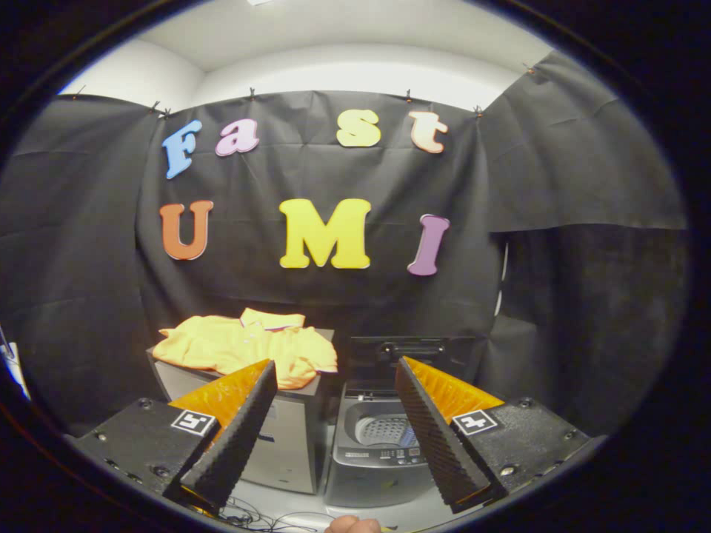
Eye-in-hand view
> Tell me which of point [277, 305] and point [286, 428] sits nearer to the lens.
[A] point [277, 305] [B] point [286, 428]
B
> So how far is point [277, 305] from point [495, 328]?
[A] 38.3 inches [B] 139.4 inches [C] 265.8 inches [D] 73.1 inches
A
> How far from the camera would you say point [375, 309] is?
[A] 79.1 inches [B] 39.4 inches
B
> Point [189, 138]: less than 20 inches from camera?
[A] Yes [B] No
B
> What distance separates point [198, 225] from the camera?
[A] 36.1 inches [B] 5.1 inches [C] 18.8 inches [D] 9.8 inches
A
